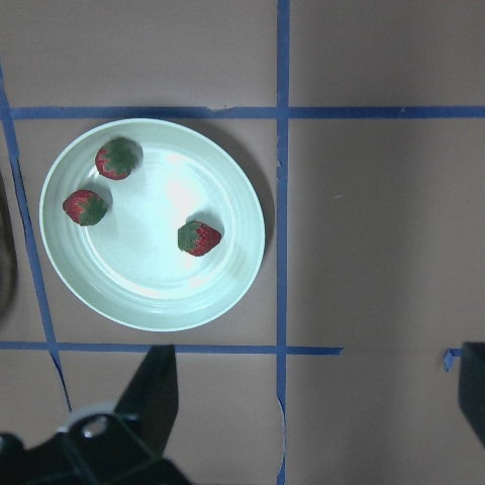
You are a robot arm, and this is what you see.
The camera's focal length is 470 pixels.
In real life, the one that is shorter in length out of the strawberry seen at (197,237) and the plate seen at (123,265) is the strawberry.
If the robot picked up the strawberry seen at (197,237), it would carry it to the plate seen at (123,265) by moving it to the left in the frame.
